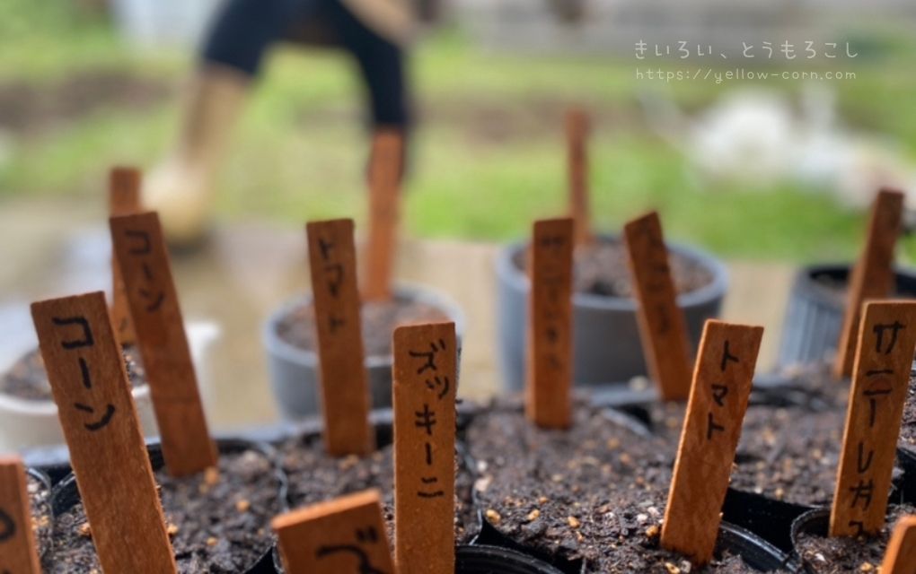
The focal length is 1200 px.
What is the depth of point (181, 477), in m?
0.50
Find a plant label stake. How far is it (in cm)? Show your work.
Pixel: (162, 343)
Opposite edges: (133, 216), (193, 473)
Apparent size = sqrt((193 - 133)**2 + (473 - 216)**2) = 264 px
True size ~ 10.5 cm
Depth = focal length * true size / apparent size = 1200 * 10.5 / 264 = 47.7 cm
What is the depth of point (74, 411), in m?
0.39
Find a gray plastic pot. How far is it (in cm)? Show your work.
Pixel: (596, 320)
Opposite edges: (499, 332), (721, 306)
Apparent size = sqrt((721 - 499)**2 + (332 - 306)**2) = 224 px
True size ~ 12.2 cm
Depth = focal length * true size / apparent size = 1200 * 12.2 / 224 = 65.4 cm
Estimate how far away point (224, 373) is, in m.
0.74
